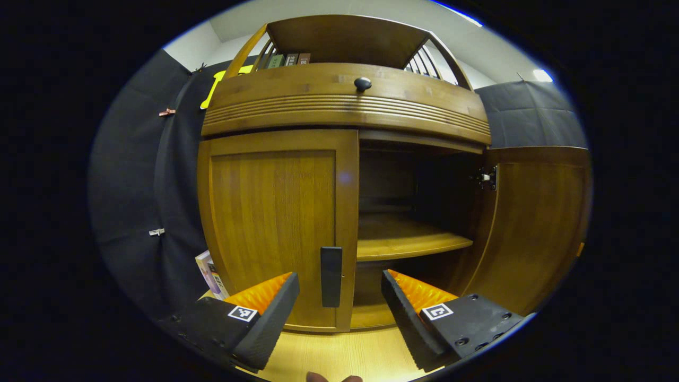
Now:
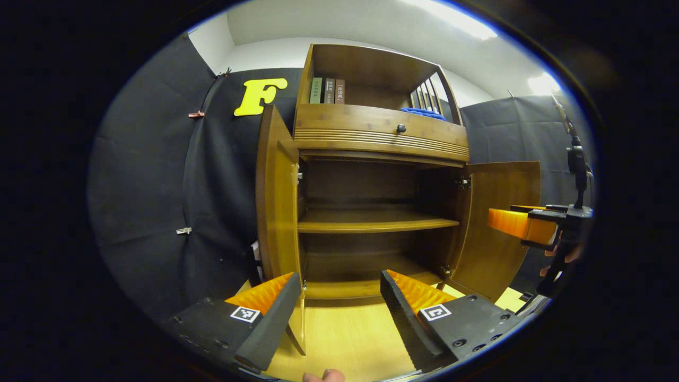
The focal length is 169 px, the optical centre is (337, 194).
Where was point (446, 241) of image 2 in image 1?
[450, 270]
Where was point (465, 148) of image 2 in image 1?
[484, 124]
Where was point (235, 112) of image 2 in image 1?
[201, 106]
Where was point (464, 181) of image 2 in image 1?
[485, 177]
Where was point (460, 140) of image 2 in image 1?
[475, 112]
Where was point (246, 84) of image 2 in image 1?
[216, 75]
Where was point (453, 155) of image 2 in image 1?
[466, 132]
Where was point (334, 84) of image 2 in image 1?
[297, 59]
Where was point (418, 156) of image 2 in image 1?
[400, 131]
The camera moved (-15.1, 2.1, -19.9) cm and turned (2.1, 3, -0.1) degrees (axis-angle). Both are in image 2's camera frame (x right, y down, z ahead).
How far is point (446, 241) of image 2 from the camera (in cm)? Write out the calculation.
Match in image 1: (450, 270)
Lens distortion: too large to triangulate
Estimated depth: about 54.5 cm
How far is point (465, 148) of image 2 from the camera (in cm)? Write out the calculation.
Match in image 1: (484, 124)
Lens distortion: too large to triangulate
Estimated depth: about 44.0 cm
